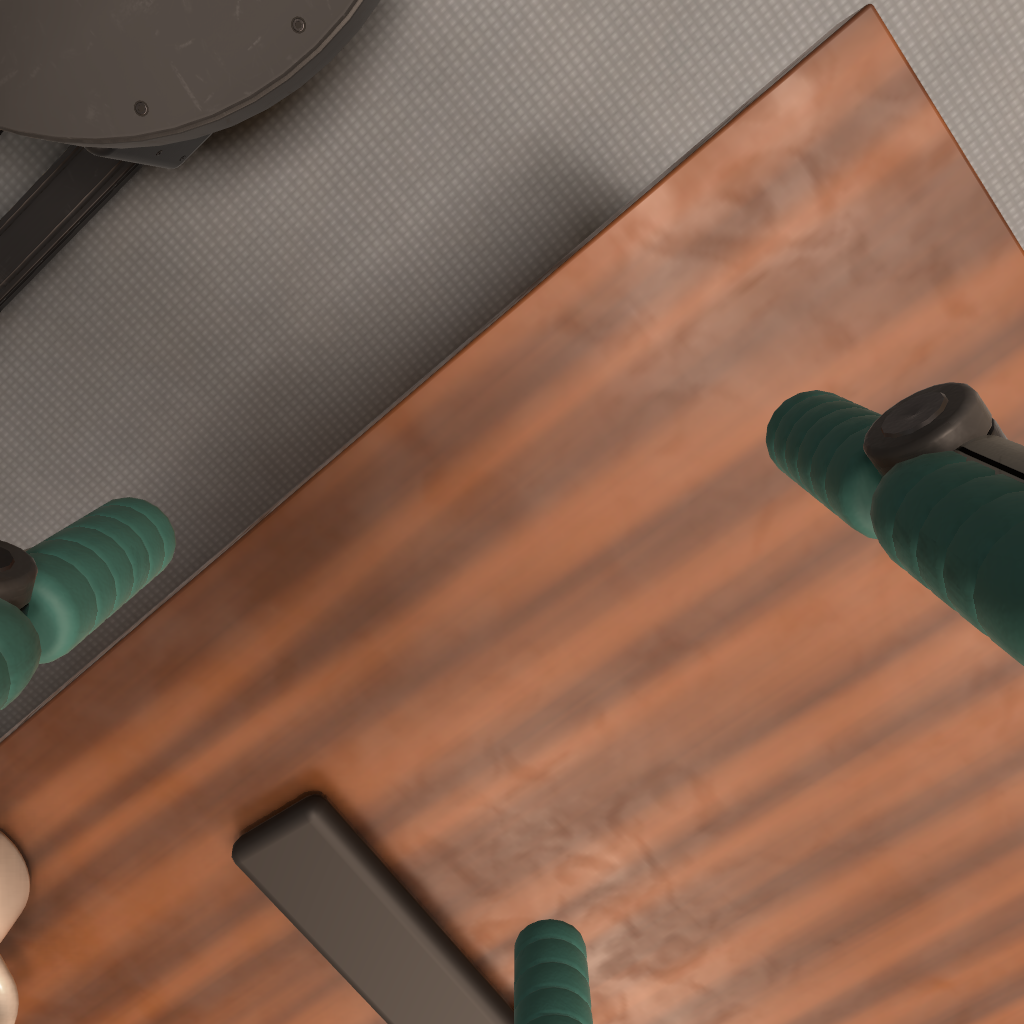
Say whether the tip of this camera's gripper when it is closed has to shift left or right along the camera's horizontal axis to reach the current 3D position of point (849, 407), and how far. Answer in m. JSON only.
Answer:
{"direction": "right", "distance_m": 0.056}

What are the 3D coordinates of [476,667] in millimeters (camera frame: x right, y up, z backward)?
(-17, -76, -411)

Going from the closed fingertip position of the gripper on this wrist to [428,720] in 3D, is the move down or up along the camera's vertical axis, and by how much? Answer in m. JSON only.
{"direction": "down", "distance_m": 0.076}

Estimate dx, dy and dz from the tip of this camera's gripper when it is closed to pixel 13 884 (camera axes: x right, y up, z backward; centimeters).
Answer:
(-25.7, -16.6, -27.2)

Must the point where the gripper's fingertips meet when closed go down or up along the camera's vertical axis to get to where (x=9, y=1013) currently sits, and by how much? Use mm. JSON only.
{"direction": "down", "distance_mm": 234}

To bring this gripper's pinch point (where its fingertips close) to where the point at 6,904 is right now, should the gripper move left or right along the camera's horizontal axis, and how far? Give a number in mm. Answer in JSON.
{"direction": "left", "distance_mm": 257}

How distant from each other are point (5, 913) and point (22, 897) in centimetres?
1.6

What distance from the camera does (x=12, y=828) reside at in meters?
0.445

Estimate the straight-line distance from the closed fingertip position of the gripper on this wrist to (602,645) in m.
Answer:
0.248

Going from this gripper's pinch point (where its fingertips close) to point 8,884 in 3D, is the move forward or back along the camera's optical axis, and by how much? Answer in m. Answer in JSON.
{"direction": "forward", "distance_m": 0.268}

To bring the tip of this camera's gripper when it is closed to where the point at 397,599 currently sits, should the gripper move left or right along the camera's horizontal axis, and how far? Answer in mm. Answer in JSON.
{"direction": "left", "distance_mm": 52}

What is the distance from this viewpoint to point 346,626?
1.327ft

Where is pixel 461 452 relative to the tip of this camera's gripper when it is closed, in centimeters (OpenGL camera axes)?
(-2.0, 5.5, -21.1)

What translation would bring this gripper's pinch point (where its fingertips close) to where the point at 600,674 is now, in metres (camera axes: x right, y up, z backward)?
(0.047, -0.051, -0.246)

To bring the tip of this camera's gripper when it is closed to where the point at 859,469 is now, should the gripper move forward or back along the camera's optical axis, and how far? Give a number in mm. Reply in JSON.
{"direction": "back", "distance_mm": 52}

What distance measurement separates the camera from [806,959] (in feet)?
1.530

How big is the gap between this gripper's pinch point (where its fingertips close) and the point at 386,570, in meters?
0.237

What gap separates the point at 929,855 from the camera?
0.443 meters

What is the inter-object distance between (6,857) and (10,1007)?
81 mm
